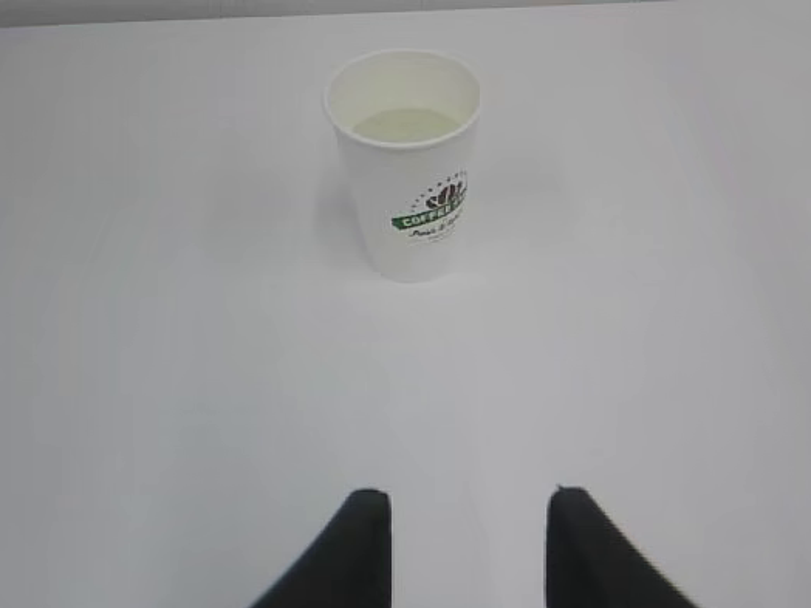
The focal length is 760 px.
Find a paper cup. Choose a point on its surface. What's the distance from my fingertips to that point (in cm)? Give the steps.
Where the fingertips would meet: pixel (469, 546), depth ≈ 12.0 cm
Paper cup: pixel (407, 164), depth ≈ 39.6 cm
Ahead = object depth - fingertip depth = 39.6 - 12.0 = 27.6 cm
Right of the fingertips ≈ -2.7 cm
Down from the fingertips ≈ -12.6 cm
Straight-line distance = √(ahead² + right² + down²) = √(27.6² + (-2.7)² + (-12.6)²) = 30.5 cm
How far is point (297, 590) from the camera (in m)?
0.088
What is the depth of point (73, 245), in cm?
49.7
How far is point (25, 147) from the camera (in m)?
0.560
